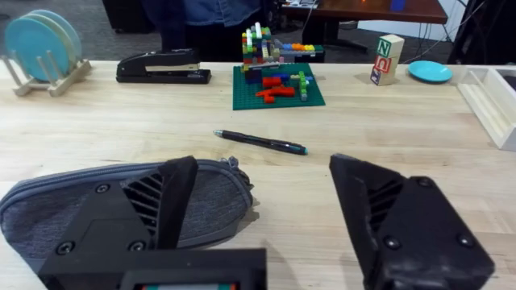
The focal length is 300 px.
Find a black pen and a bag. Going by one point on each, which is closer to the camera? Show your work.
Black pen: at (260, 142), depth ≈ 42.9 cm
Bag: at (214, 203), depth ≈ 28.8 cm
Comparison: 28.8 < 42.9
Answer: bag
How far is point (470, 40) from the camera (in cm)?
140.2
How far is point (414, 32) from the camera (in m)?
2.54
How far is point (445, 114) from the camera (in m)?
0.48
